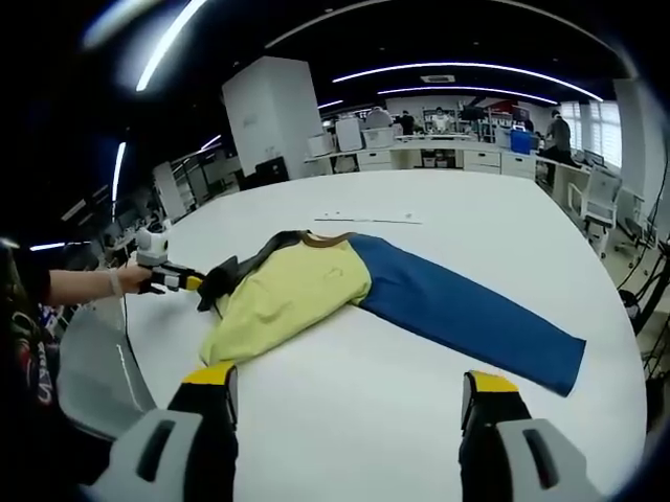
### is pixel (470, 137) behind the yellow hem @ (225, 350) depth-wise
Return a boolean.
true

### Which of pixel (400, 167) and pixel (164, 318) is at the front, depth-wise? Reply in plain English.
Between pixel (164, 318) and pixel (400, 167), the nearer to the camera turns out to be pixel (164, 318).

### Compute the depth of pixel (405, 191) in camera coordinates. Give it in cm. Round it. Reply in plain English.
From the lens, pixel (405, 191) is about 68 cm away.

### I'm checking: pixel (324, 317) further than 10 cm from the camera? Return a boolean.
true

